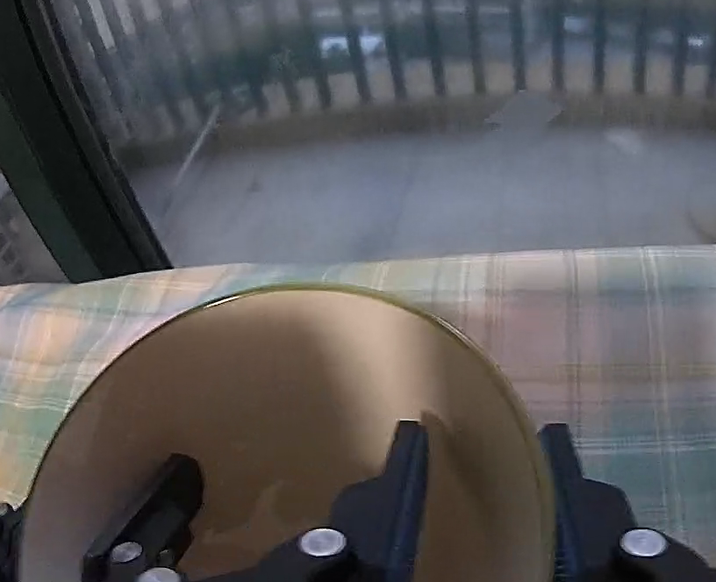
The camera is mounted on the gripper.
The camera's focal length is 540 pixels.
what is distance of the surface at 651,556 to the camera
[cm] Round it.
6 cm
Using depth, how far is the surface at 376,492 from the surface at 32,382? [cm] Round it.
24 cm
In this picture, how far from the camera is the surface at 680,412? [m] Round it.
0.16 m
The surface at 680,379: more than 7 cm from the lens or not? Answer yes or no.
yes
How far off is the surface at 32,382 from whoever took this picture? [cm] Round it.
25 cm
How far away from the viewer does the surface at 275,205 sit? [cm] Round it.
50 cm
